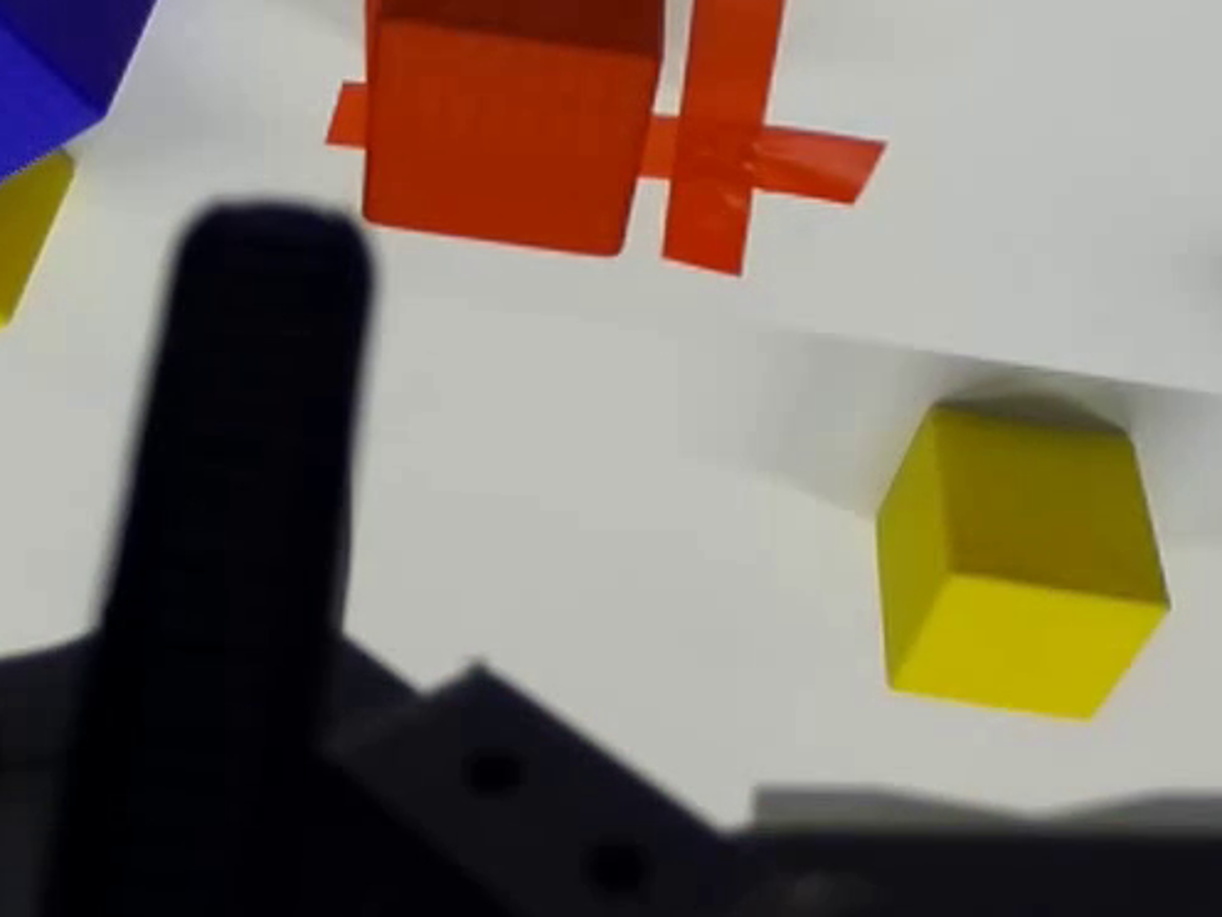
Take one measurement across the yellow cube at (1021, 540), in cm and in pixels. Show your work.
Physical span ≈ 7.1 cm
Edges: (1021, 405), (1021, 711)
Span in the image = 711 − 405 = 306 px
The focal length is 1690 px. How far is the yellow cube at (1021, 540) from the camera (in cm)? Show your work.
Depth = focal length × physical span ÷ span in the image = 1690 × 7.1 ÷ 306 = 39.2 cm
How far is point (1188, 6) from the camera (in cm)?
32.2
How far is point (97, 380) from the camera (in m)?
0.433
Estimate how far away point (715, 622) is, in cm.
47.5
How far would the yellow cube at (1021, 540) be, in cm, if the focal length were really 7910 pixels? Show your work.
Depth = focal length × physical span ÷ span in the image = 7910 × 7.1 ÷ 306 = 183.5 cm
